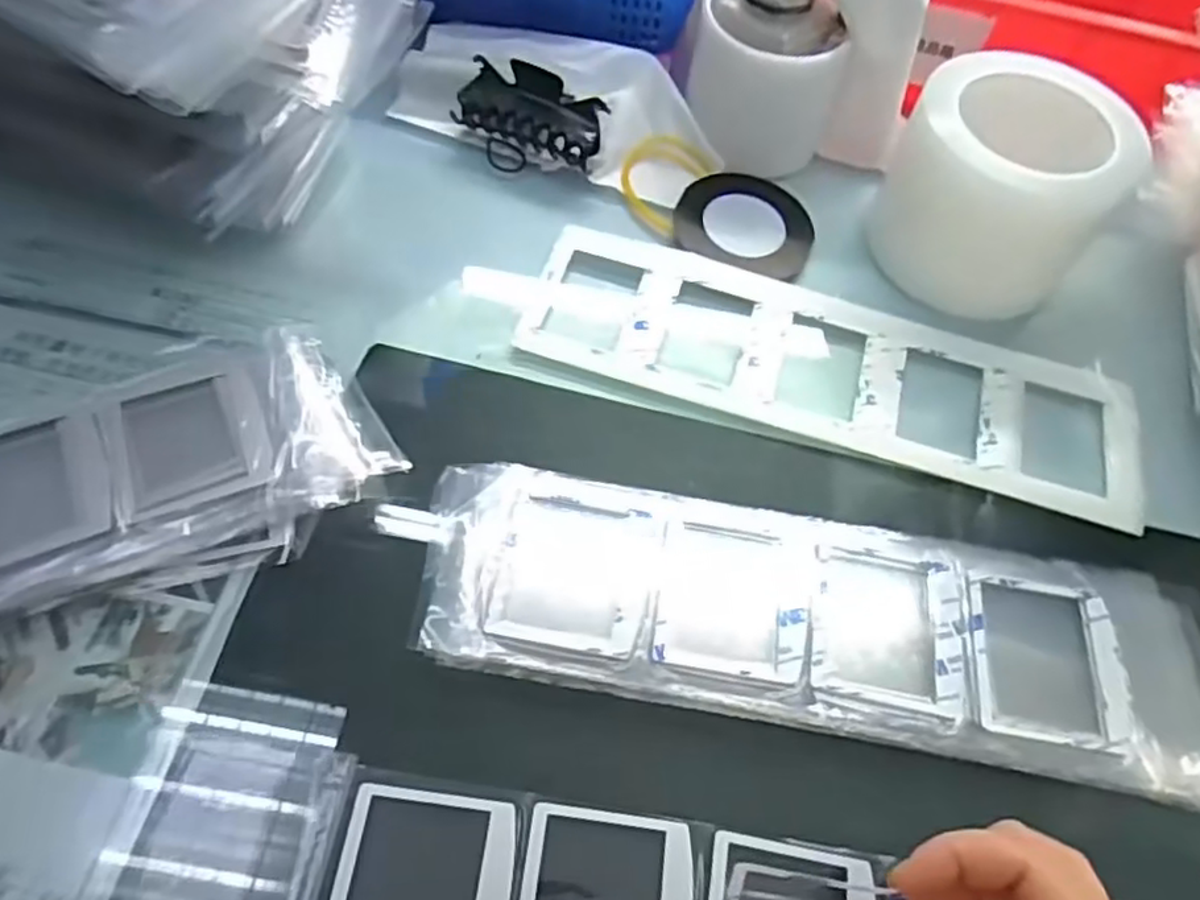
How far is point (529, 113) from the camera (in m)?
0.457
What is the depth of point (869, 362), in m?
0.411
